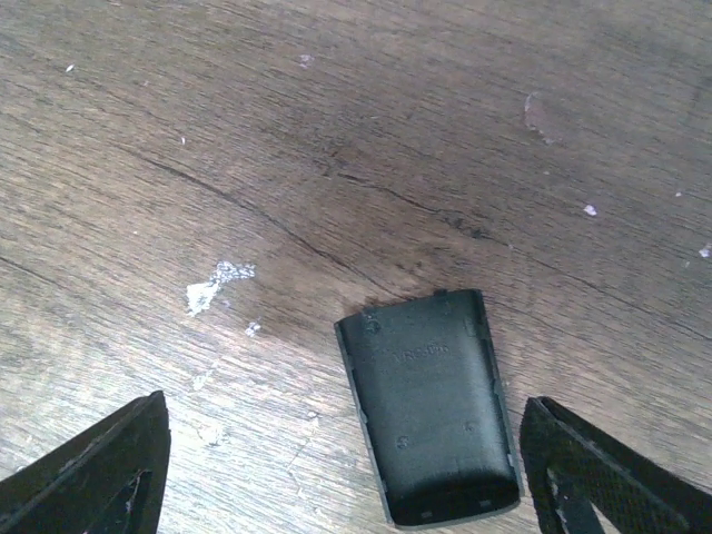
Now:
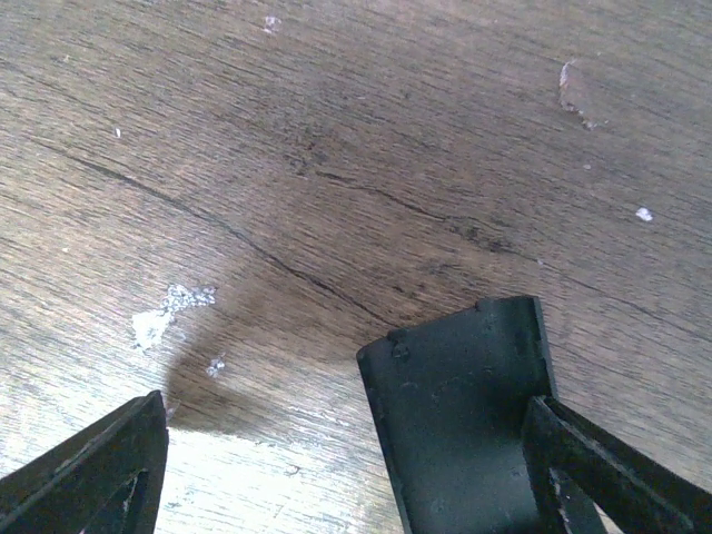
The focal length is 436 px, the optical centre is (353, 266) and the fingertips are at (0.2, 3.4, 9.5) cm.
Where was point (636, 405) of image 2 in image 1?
[587, 362]
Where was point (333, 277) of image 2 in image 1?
[349, 256]
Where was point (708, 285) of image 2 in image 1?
[640, 266]
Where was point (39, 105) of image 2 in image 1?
[122, 118]
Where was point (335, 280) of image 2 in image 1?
[350, 259]
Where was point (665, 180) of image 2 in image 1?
[606, 184]
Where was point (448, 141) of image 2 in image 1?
[440, 152]
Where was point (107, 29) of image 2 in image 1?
[179, 61]
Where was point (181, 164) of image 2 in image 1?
[232, 165]
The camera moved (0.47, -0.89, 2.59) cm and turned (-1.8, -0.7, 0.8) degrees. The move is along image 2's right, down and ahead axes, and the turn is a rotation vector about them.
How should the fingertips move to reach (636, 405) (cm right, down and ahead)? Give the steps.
Match in image 1: (587, 362)
Lens distortion: small
Corrected for the turn = (587, 362) rotated by (1.8, 0.7, -0.8) degrees = (594, 345)
Shift in y = 345 - 405 = -60 px
Pixels from centre = 345 - 266 = 79 px
Depth = (focal length * move down - pixels from centre * move ahead) / shift = (436 * (-0.89) - 79 * 2.59) / (-60) = (-388.04 - 204.61) / (-60) = -592.65 / (-60) = 9.9 cm
Right of the camera = (x - centre x) * depth / focal length = (636 - 353) * 9.9 / 436 = 6.4 cm
Down from the camera = (y - centre y) * depth / focal length = (405 - 266) * 9.9 / 436 = 3.2 cm
From the fingertips = (right, down, depth) - fingertips = (6.4, 3.2, 9.9) - (0.2, 3.4, 9.5) = (6.2, -0.2, 0.4) cm
Would the fingertips close on that exact spot? no
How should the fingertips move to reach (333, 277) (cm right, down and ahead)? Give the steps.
Match in image 1: (349, 256)
Lens distortion: small
Corrected for the turn = (349, 256) rotated by (1.8, 0.7, -0.8) degrees = (354, 242)
Shift in y = 242 - 277 = -35 px
Pixels from centre = 242 - 266 = -24 px
Depth = (focal length * move down - pixels from centre * move ahead) / shift = (436 * (-0.89) - (-24) * 2.59) / (-35) = (-388.04 - (-62.16)) / (-35) = -325.88 / (-35) = 9.3 cm
Right of the camera = (x - centre x) * depth / focal length = (333 - 353) * 9.3 / 436 = -0.4 cm
Down from the camera = (y - centre y) * depth / focal length = (277 - 266) * 9.3 / 436 = 0.2 cm
From the fingertips = (right, down, depth) - fingertips = (-0.4, 0.2, 9.3) - (0.2, 3.4, 9.5) = (-0.6, -3.2, -0.2) cm
Would the fingertips close on that exact spot? no
